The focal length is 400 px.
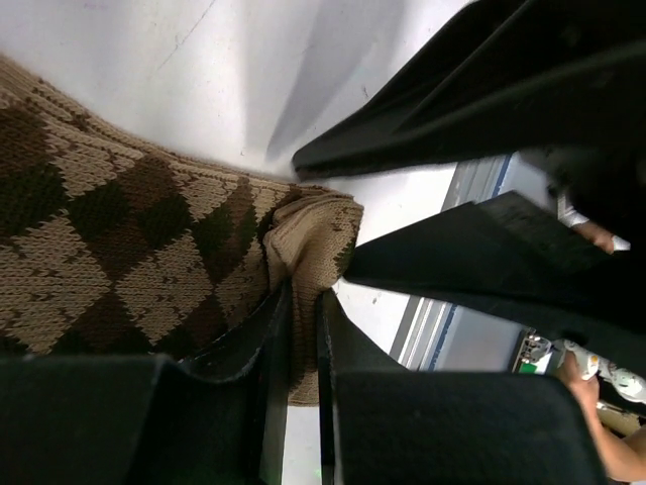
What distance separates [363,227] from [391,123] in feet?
0.276

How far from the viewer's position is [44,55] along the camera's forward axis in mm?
82

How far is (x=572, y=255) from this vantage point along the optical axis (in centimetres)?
12.0

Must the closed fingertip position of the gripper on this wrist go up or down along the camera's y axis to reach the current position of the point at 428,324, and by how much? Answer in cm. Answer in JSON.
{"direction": "down", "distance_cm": 4.2}

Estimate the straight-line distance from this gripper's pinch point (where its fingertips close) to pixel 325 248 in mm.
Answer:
23

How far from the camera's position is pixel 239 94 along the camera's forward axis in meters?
0.120

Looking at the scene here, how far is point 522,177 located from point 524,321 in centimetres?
26.9

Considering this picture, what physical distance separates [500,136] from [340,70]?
83 millimetres

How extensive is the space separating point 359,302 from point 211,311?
103 millimetres

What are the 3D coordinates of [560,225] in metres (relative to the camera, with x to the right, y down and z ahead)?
(0.081, -0.007, 0.133)

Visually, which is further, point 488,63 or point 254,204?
point 254,204

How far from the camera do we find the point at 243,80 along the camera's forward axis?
119 millimetres

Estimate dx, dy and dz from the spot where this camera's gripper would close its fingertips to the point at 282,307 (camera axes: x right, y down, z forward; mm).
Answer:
(-5, 0, -36)

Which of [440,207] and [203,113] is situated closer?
[203,113]

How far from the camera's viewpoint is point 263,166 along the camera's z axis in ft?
0.443

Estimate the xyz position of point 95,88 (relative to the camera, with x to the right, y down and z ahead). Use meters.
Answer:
(-0.052, -0.036, 0.090)

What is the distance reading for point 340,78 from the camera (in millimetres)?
151

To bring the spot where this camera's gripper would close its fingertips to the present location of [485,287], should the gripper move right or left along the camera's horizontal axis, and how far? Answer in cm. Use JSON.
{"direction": "right", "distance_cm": 5.6}

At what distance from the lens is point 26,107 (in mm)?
79

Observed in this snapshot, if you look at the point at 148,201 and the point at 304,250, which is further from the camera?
the point at 304,250

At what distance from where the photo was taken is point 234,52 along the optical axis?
0.375ft

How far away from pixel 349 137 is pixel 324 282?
0.160 ft

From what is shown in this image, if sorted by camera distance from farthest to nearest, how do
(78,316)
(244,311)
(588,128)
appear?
(244,311)
(78,316)
(588,128)

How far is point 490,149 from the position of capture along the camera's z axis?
3.48 inches

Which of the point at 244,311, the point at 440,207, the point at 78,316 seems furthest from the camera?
the point at 440,207

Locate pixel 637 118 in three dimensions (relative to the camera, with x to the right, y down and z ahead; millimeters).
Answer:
(55, -22, 68)

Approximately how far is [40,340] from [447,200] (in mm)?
230
